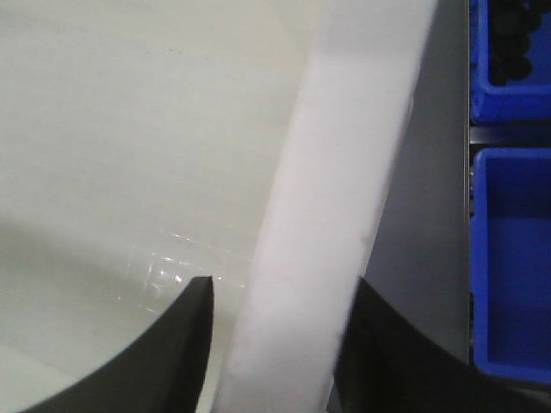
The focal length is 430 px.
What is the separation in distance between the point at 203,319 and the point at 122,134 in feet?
0.840

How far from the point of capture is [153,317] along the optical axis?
20.2 cm

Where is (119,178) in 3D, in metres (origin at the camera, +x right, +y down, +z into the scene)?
(-0.117, -0.011, 0.322)

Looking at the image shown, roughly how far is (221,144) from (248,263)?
0.287 ft

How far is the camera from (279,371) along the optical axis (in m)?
0.077

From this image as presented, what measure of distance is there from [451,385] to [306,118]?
0.052 metres

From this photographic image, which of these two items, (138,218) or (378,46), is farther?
(138,218)

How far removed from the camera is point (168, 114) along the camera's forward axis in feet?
1.049

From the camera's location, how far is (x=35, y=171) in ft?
1.117

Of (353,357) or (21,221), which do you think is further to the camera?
(21,221)

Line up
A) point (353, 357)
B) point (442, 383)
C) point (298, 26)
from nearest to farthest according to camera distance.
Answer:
point (442, 383) → point (353, 357) → point (298, 26)

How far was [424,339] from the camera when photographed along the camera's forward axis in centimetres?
8.4

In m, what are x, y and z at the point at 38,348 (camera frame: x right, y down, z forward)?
(-0.174, 0.114, 0.315)

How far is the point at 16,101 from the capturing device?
13.98 inches

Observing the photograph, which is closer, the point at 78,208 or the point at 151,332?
the point at 151,332

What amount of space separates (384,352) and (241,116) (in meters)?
0.243

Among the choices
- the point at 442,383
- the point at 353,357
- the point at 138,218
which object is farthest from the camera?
the point at 138,218

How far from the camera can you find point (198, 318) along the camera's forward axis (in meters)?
0.098

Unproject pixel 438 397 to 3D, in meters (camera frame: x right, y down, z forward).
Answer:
(0.024, 0.030, 0.064)

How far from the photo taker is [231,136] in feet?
1.001

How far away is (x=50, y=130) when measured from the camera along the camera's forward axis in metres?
0.342

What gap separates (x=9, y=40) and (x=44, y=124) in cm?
8.0

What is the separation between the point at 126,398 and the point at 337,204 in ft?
0.158
